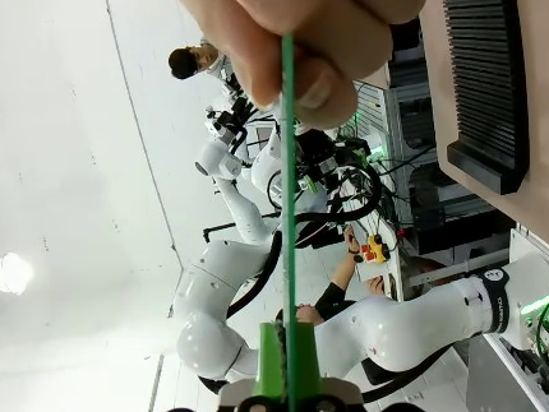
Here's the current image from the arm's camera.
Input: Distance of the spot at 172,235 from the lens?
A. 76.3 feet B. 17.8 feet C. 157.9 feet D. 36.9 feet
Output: B
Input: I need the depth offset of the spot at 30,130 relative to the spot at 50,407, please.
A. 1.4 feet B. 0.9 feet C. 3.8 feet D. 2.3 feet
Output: C
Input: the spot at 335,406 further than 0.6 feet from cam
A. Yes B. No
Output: B
